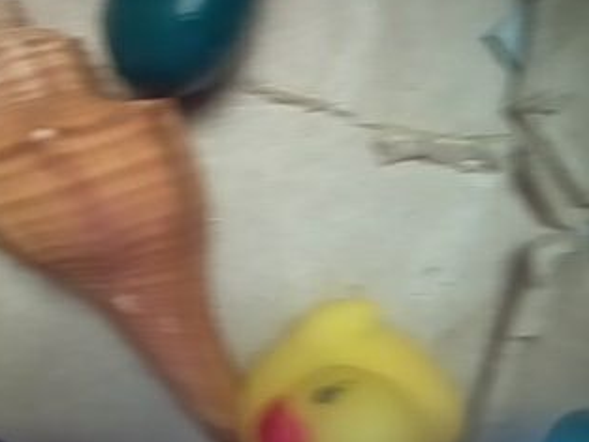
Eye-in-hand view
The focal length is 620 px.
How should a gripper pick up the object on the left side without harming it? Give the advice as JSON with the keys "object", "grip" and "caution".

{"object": "seashell", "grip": "hold it gently around the wider body", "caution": "avoid squeezing the narrow tapered end, which could chip"}

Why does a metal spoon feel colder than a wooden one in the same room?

Metal conducts heat away from your hand faster than wood does.

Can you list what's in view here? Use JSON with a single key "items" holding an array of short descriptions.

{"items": ["orange-brown seashell", "yellow toy duck", "shiny dark teal rounded object", "partly visible blue object in the bottom right corner", "pale, cracked or creased surface"]}

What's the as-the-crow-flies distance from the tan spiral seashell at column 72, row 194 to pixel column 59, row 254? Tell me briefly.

0.9 cm or so.

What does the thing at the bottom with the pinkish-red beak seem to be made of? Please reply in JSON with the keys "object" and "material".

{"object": "toy duck", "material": "rubber or soft plastic"}

